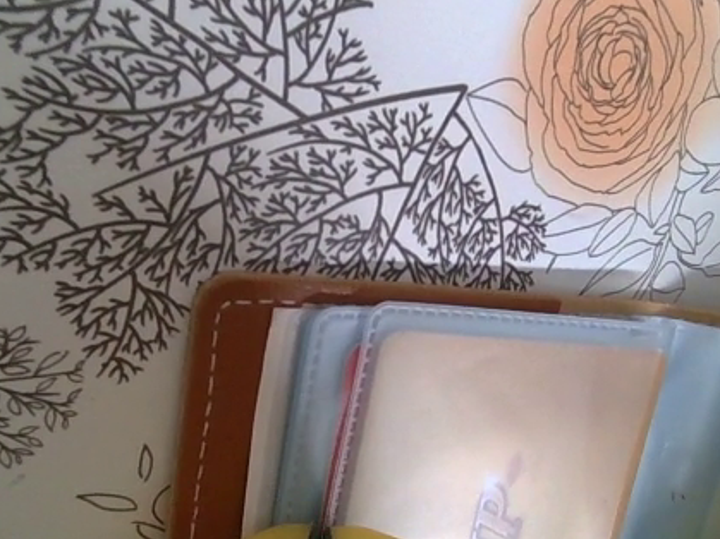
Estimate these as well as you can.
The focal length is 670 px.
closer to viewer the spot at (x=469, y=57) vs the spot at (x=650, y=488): spot at (x=469, y=57)
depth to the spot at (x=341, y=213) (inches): 3.5
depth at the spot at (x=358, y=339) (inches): 3.5
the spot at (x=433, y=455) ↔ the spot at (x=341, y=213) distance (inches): 1.5
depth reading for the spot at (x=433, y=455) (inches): 3.8
